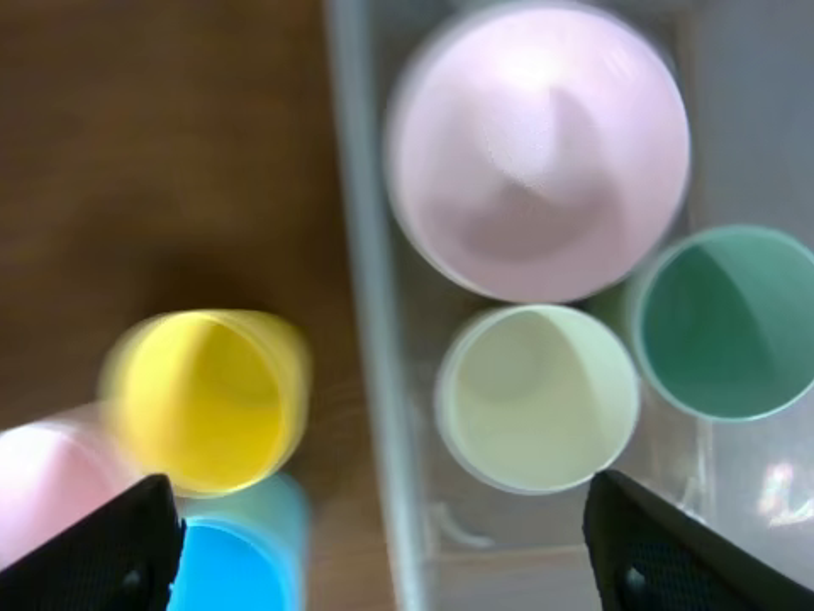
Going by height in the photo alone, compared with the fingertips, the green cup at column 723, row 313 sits higher.
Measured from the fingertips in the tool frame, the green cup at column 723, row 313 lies 150 mm right, 38 mm down and 148 mm forward.
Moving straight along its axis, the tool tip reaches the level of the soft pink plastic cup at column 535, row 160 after 204 mm.
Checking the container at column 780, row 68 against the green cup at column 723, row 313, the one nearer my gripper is the green cup.
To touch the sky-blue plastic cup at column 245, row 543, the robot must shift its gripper 61 mm left, 121 mm down and 95 mm forward.
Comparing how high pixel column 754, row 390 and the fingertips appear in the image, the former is higher.
